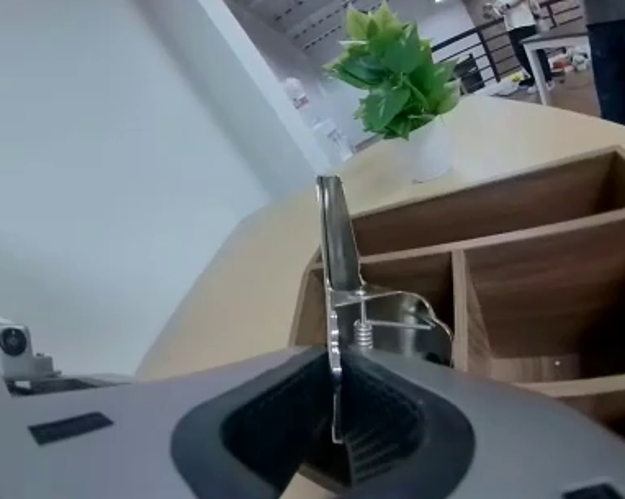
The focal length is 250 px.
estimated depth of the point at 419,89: 11 inches.
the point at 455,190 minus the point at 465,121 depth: -14 inches.
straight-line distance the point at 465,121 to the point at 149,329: 37 inches.
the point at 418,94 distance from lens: 10 inches.
